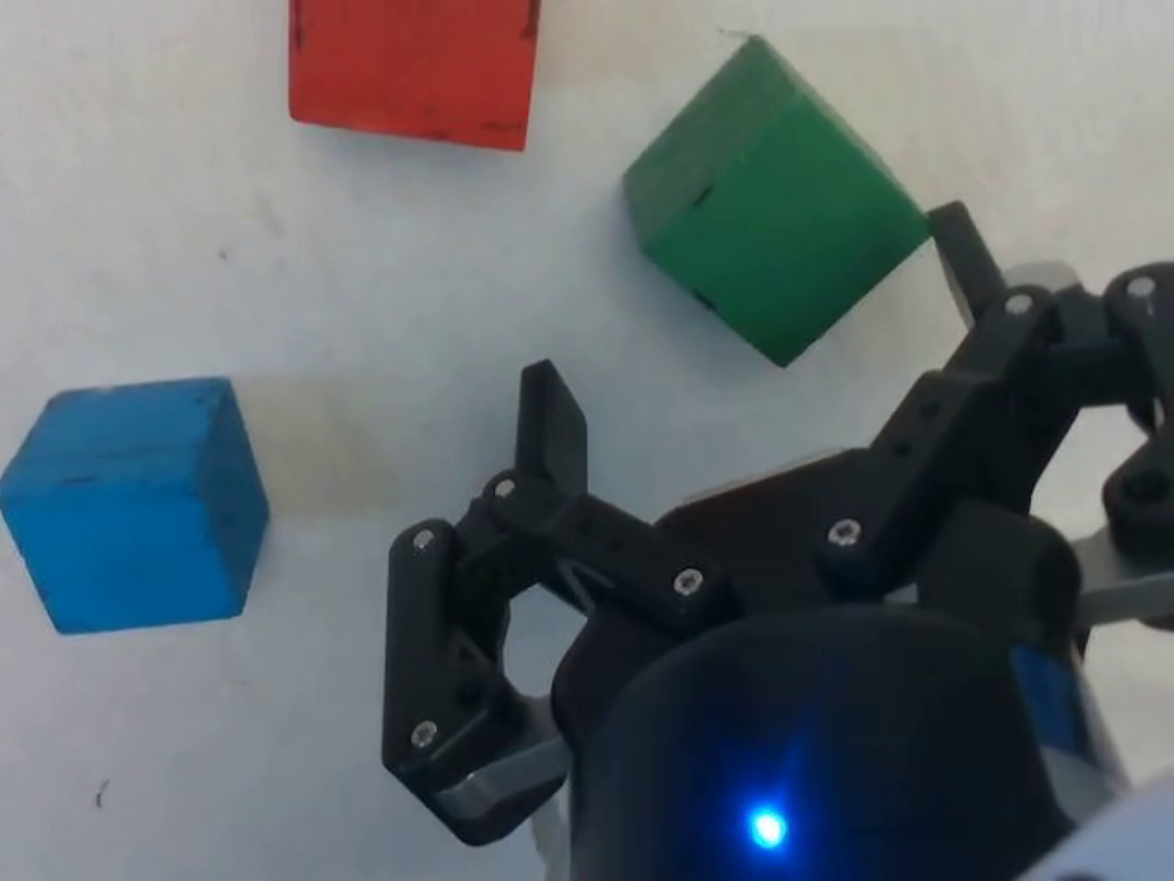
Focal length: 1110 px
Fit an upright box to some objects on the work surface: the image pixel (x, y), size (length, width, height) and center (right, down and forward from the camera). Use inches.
- green cube: [758, 197]; [2.0, 1.9, 2.0]; [1.7, -2.4, 11.0] in

